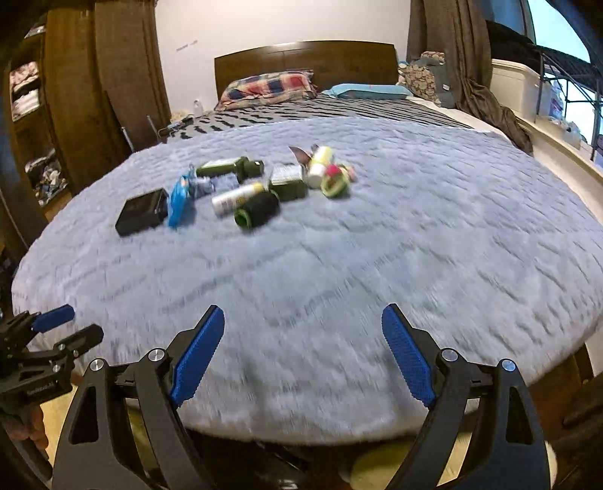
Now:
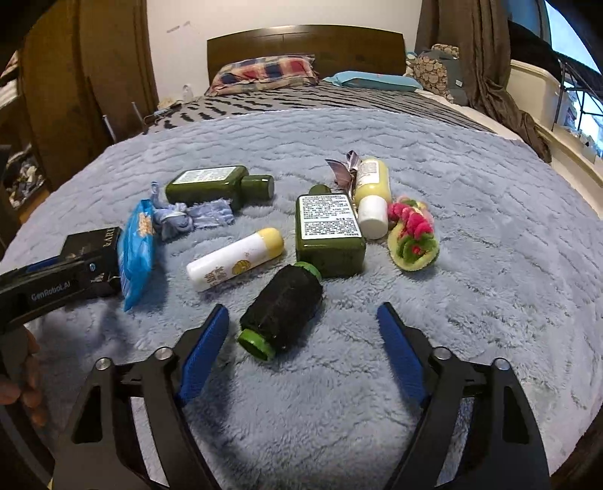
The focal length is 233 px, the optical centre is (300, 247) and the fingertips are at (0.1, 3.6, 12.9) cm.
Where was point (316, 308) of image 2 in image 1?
[275, 209]
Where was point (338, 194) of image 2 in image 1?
[296, 164]
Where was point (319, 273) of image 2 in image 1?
[278, 195]
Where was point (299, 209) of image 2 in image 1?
[272, 171]
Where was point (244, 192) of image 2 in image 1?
[245, 171]
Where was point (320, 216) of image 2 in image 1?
[282, 173]
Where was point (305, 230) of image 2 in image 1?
[273, 178]
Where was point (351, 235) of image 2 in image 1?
[296, 179]
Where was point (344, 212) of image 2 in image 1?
[295, 170]
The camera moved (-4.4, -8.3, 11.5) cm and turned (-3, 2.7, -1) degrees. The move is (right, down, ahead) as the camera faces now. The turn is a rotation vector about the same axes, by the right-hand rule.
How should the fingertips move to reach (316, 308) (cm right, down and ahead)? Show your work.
Match in image 1: (275, 209)
Lens distortion: small
Corrected for the turn = (275, 209) rotated by (3, -2.7, 1) degrees = (264, 196)
Parallax in y = 196 - 308 = -112 px
Pixels from centre = 196 - 247 = -51 px
Depth = (focal length * move down - pixels from centre * move ahead) / parallax = (233 * (-8.3) - (-51) * 11.5) / (-112) = (-1933.9 - (-586.5)) / (-112) = -1347.4 / (-112) = 12.0 cm
Right of the camera = (x - centre x) * depth / focal length = (316 - 300) * 12.0 / 233 = 0.8 cm
Down from the camera = (y - centre y) * depth / focal length = (308 - 247) * 12.0 / 233 = 3.1 cm
Offset = (right, down, depth) - fingertips = (0.8, 3.1, 12.0) - (0.1, 3.6, 12.9) = (0.7, -0.5, -0.9) cm
Would closing now pinch that exact spot? yes
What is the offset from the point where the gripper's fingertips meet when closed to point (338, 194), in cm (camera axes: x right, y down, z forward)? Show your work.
Match in image 1: (296, 164)
Lens distortion: small
Corrected for the turn = (296, 164) rotated by (3, -2.7, 1) degrees = (286, 150)
Parallax in x = 286 - 338 = -52 px
Pixels from centre = 286 - 300 = -14 px
Depth = (focal length * move right - pixels from centre * move ahead) / parallax = (233 * (-4.4) - (-14) * 11.5) / (-52) = (-1025.2 - (-161)) / (-52) = -864.2 / (-52) = 16.6 cm
Right of the camera ≈ 2.8 cm
Down from the camera ≈ -4.0 cm
Offset = (right, down, depth) - fingertips = (2.8, -4.0, 16.6) - (0.1, 3.6, 12.9) = (2.7, -7.6, 3.7) cm
Would closing now pinch that exact spot? no
